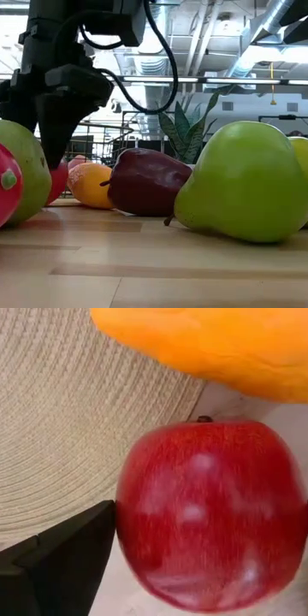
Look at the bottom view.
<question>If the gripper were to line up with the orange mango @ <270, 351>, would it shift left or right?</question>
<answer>Right</answer>
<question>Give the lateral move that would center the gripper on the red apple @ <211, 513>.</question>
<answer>Left 0.3 cm</answer>
